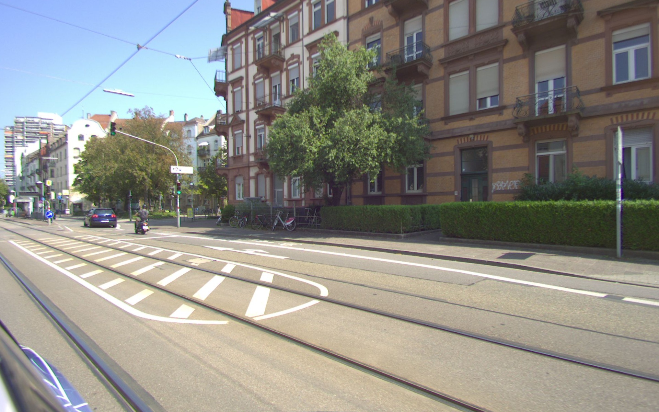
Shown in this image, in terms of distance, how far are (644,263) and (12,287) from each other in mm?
13728

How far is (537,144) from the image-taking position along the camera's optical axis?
1446 cm

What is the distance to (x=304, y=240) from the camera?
14.3m

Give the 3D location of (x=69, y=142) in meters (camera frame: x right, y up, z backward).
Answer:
(-54.78, 12.86, -73.46)

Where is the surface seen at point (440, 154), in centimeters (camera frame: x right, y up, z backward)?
(584, 244, -1717)

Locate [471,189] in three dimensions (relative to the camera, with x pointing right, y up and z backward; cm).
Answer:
(707, 72, -1641)

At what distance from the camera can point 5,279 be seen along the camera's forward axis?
794 cm

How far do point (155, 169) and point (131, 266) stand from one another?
34654mm

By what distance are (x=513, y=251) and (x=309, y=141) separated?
347 inches

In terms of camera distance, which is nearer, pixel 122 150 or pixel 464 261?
pixel 464 261

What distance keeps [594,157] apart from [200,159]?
68.4 metres

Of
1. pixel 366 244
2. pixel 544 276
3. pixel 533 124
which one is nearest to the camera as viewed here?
pixel 544 276

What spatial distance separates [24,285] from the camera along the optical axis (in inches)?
283

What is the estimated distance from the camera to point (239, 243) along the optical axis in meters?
14.8

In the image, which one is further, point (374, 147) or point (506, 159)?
point (506, 159)

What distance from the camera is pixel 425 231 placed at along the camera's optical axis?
1434cm

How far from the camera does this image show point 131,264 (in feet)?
31.6

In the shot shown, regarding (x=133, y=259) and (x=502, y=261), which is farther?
(x=133, y=259)

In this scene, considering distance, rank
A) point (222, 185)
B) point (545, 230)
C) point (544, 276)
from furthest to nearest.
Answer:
1. point (222, 185)
2. point (545, 230)
3. point (544, 276)

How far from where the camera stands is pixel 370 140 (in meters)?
13.4

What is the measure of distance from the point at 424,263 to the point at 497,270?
1.65 m

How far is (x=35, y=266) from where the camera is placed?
976 centimetres

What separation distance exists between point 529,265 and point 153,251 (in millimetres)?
11733
